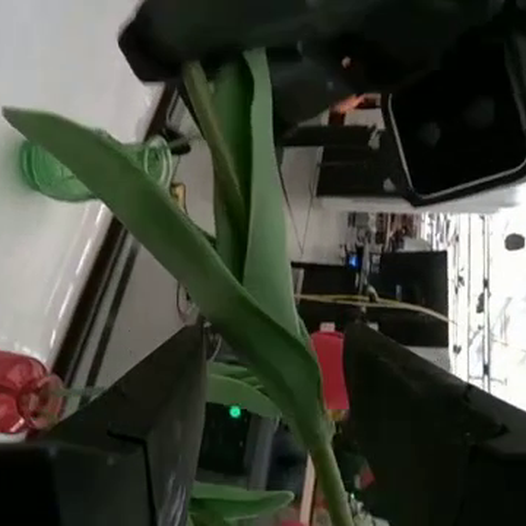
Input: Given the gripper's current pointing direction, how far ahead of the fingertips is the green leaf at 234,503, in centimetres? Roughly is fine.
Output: 8 centimetres
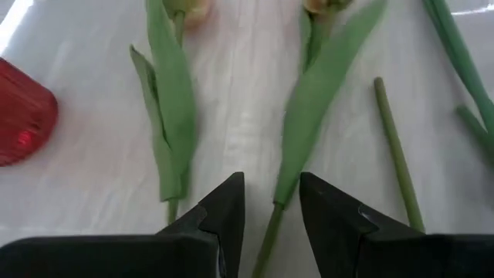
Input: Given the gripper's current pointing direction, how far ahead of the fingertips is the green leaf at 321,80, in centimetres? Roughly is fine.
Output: 3 centimetres
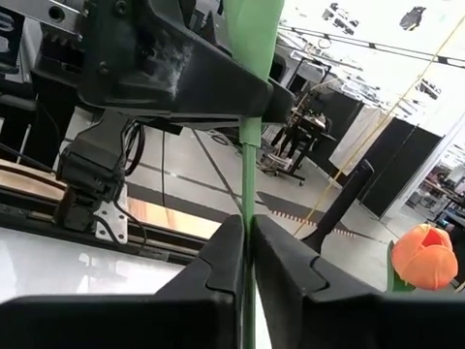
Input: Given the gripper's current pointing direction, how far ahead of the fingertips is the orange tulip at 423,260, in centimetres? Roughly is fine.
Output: 6 centimetres
